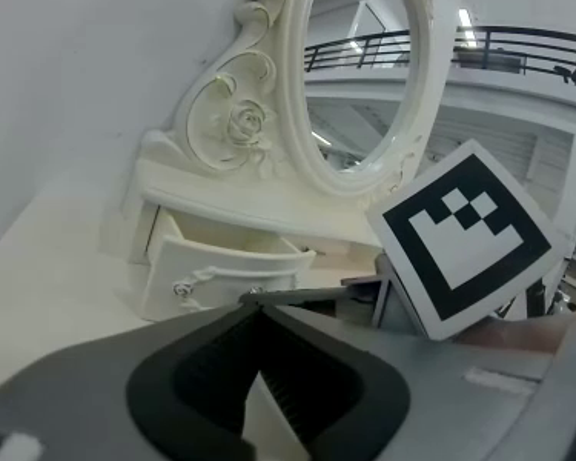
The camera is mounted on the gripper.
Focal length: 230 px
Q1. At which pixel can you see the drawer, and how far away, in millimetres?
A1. (225, 269), 178 millimetres

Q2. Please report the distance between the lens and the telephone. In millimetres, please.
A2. Not found.

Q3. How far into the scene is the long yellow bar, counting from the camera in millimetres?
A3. No long yellow bar in view.

